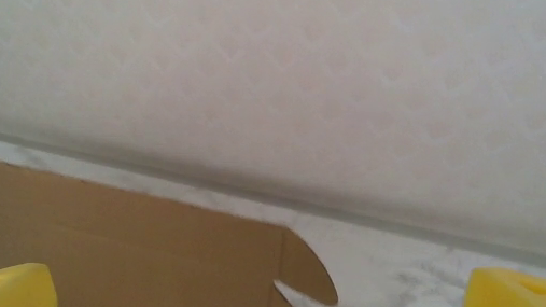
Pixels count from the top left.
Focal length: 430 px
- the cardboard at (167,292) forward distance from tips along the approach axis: 15.8 cm
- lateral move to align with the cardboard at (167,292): left by 6.8 cm
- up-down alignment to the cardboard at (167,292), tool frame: down by 16.9 cm
